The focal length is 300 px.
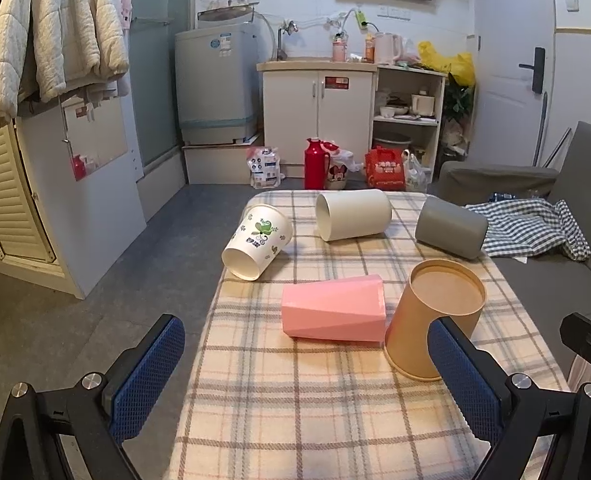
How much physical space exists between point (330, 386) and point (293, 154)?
1.849m

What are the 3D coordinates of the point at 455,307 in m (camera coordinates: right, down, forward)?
(0.132, 0.057, 0.217)

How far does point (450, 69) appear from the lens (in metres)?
1.597

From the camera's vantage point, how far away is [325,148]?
1.611 m

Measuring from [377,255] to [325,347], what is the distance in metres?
0.180

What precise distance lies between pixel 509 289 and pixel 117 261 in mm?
1489

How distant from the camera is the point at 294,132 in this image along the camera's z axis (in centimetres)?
187.0

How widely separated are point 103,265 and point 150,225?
0.438 m

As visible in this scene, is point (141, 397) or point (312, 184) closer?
point (141, 397)

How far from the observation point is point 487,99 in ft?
5.099

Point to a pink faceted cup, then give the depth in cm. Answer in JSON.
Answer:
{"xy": [333, 315], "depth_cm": 26.3}

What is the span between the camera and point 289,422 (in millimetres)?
218

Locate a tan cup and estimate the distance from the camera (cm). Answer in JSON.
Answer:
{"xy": [415, 323], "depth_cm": 22.7}

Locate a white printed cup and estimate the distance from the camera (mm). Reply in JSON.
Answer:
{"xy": [257, 241], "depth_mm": 354}

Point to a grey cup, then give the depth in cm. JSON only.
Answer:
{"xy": [450, 228], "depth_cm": 38.6}

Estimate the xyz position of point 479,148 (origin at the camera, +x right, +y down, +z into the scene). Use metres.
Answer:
(1.321, -0.656, 1.775)

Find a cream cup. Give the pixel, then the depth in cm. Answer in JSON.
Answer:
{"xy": [354, 215], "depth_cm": 41.5}

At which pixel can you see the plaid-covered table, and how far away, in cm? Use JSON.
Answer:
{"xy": [316, 410], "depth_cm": 22.7}

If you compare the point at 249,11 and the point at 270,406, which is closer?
the point at 270,406

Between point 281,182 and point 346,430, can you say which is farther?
point 281,182

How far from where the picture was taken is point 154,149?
5.294 ft

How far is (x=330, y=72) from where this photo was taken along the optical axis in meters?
1.636

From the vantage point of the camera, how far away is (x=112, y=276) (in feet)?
3.811
